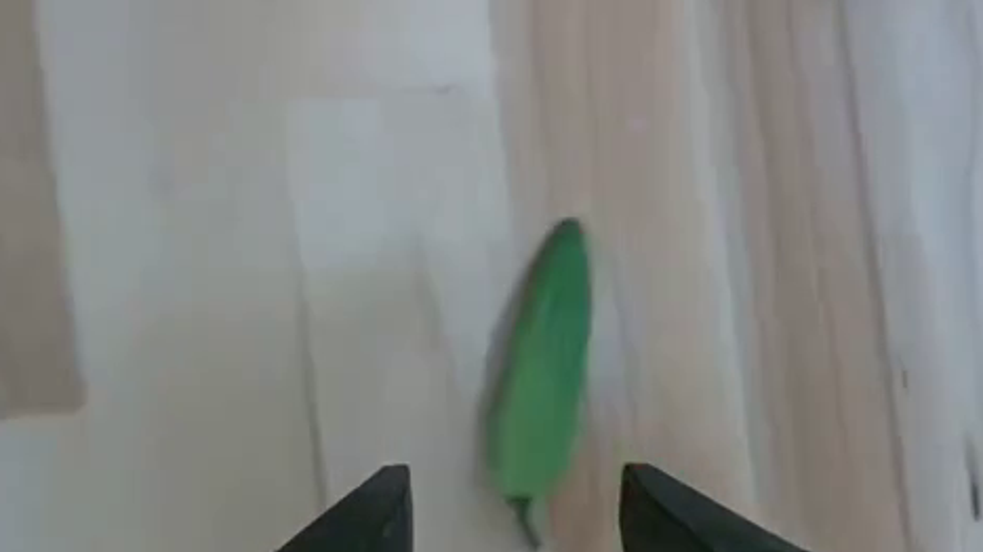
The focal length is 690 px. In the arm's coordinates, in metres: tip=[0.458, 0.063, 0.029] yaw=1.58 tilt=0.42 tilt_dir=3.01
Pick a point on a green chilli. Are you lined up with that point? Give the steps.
Green chilli: at (539, 378)
Going straight down, the gripper lands at: (502, 486)
Gap right in the image ≈ 0.007 m
Gap up in the image ≈ 0.020 m
Image right, in the arm's axes = (cos(yaw), sin(yaw)) = (cos(1.58), sin(1.58)) = (-0.009, 1.000)
Image up, in the arm's axes = (-sin(yaw), cos(yaw)) = (-1.000, -0.009)
Move = gap right · image right + gap up · image up = 0.007 · (-0.009, 1.000) + 0.020 · (-1.000, -0.009) = (-0.020, 0.007) m
New position = tip + move = (0.458, 0.063) + (-0.020, 0.007) = (0.438, 0.070) m
Length of the move = √((-0.020)² + 0.007²) = 0.021 m
Lined up (within 0.02 m)? 0.021 ≥ 0.02, so no
